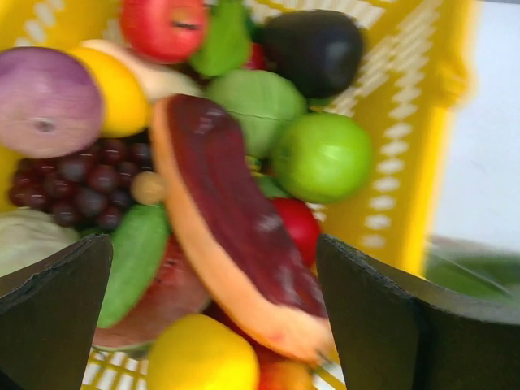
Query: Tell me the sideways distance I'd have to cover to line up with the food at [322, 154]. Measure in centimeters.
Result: right: 8.4
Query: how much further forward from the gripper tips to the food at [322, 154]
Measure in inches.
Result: 4.9
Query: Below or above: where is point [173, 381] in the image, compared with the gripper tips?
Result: below
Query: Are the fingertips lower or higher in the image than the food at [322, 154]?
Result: lower
